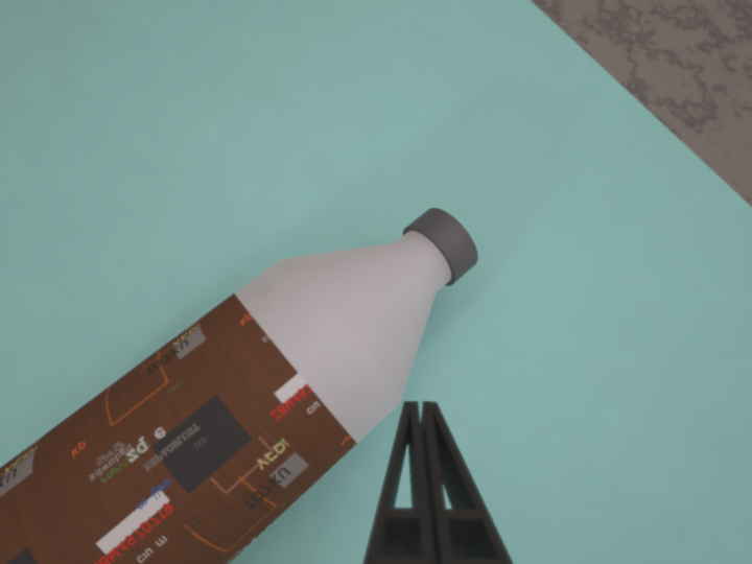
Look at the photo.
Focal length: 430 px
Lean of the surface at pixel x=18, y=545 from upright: 86°
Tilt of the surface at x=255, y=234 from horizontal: 0°
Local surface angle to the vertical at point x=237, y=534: 29°
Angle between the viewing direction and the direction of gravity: 20°
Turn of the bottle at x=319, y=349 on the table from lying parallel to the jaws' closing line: 43°
